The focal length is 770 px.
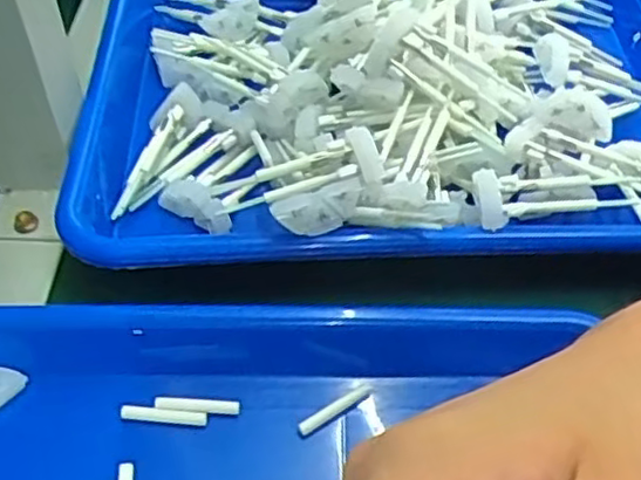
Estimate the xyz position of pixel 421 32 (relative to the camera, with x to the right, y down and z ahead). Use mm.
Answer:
(48, -99, 365)

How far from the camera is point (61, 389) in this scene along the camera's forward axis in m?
0.325

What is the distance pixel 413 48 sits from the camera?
1.180 feet

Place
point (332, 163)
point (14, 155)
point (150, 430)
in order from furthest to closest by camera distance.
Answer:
point (14, 155) → point (332, 163) → point (150, 430)

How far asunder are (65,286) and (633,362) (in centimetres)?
26.6

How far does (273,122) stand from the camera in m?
0.391

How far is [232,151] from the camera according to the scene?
1.313 feet

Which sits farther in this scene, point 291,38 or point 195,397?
point 291,38

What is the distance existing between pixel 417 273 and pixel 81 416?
15.4 centimetres

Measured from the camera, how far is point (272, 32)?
461 millimetres

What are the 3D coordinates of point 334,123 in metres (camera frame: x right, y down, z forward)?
(0.007, -0.058, 0.382)

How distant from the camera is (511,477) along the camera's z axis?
0.156 meters

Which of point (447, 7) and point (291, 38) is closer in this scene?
point (447, 7)

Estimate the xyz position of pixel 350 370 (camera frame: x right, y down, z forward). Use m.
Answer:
(0.013, 0.056, 0.329)

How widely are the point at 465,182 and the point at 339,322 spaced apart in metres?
0.107

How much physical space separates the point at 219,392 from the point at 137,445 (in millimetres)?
37

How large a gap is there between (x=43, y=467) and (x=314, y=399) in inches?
4.20

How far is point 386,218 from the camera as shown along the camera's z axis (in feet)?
1.111

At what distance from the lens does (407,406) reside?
32.1 cm

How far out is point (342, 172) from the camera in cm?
33.5

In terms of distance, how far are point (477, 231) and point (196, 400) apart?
0.141 meters

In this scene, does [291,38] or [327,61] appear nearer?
[327,61]

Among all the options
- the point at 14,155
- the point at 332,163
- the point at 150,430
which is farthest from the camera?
the point at 14,155
